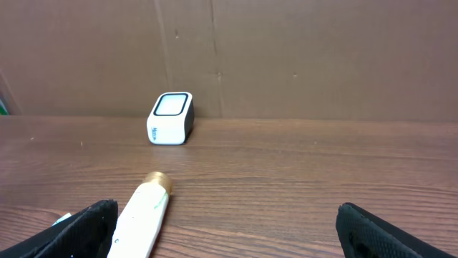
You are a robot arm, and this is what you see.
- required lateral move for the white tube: left
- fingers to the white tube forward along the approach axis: 15.3cm
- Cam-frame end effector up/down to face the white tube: down
